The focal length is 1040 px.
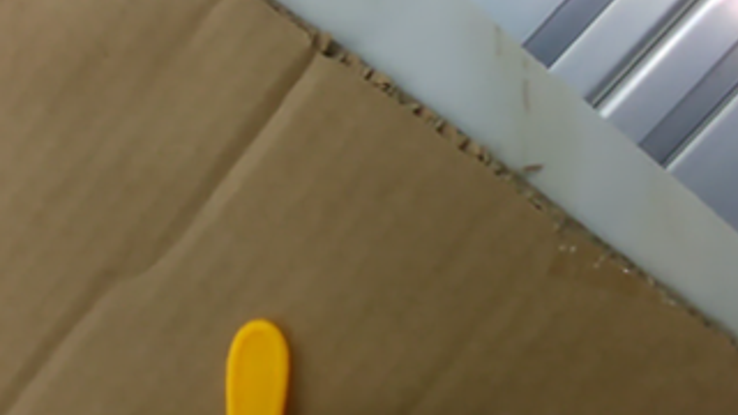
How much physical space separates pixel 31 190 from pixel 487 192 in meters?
0.126

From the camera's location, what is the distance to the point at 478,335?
0.930ft

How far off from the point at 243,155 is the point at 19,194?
6.5 cm

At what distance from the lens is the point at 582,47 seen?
0.287m

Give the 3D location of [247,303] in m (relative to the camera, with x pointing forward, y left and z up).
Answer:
(0.285, 0.033, -0.026)

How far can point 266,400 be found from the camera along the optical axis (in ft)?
0.930

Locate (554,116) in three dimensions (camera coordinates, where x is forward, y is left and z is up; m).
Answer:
(0.286, -0.050, 0.025)

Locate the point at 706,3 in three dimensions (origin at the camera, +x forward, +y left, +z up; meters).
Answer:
(0.286, -0.089, 0.054)

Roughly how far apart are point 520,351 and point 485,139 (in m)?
0.057

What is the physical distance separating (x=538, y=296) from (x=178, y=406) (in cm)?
10.3

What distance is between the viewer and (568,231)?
0.926ft

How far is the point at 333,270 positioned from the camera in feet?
0.931

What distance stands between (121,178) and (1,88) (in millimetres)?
43

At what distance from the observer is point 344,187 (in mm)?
283

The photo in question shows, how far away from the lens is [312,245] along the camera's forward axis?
28.4 centimetres

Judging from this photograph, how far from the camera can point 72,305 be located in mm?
287

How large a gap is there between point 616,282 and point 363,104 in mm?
81

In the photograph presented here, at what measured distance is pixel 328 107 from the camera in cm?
28.2
